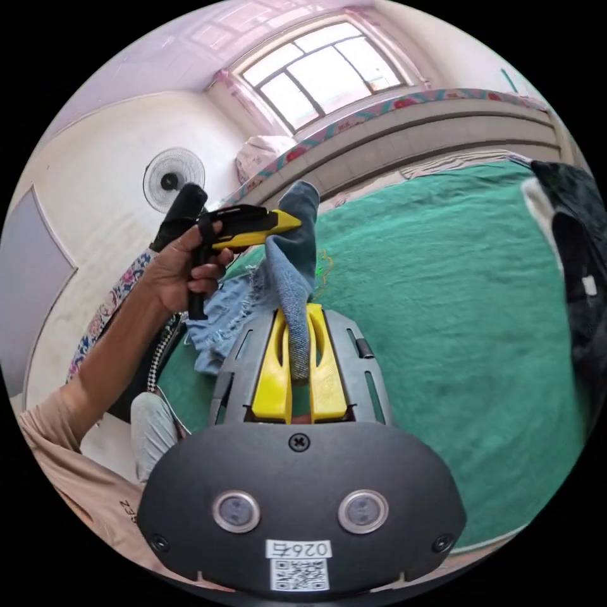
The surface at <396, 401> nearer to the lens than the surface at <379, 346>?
yep
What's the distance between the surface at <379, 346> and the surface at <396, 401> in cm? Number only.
13.3
